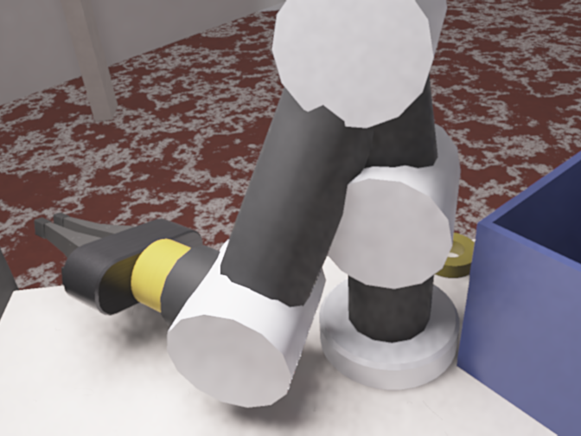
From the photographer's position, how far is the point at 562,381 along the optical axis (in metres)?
0.448

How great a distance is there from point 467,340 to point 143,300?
29.9 centimetres

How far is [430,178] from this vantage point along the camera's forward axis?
426 millimetres

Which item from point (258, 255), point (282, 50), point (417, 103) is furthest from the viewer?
point (258, 255)

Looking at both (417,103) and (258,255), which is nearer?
(417,103)

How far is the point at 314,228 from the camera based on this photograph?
1.402 ft

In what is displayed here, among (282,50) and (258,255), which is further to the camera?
(258,255)

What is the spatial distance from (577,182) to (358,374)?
0.277 meters

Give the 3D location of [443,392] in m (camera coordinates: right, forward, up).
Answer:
(0.142, 0.521, -0.161)

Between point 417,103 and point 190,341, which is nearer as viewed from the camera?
point 417,103

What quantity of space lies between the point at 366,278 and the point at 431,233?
0.242 feet

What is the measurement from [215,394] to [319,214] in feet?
0.599

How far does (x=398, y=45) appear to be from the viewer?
354 millimetres

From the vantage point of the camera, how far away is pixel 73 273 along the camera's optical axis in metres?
0.511

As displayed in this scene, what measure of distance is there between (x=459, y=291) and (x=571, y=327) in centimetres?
21.2

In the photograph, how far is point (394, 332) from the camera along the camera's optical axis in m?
0.521

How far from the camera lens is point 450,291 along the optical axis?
631 mm

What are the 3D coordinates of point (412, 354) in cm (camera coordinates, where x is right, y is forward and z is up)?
(11.2, 51.6, -12.4)

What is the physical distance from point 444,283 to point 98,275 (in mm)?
372

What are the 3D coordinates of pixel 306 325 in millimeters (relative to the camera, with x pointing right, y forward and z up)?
(13, 473, -90)

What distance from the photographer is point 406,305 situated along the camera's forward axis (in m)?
0.504

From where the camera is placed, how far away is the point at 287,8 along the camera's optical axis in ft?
1.185

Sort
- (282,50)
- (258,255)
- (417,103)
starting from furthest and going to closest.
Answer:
(258,255) → (417,103) → (282,50)
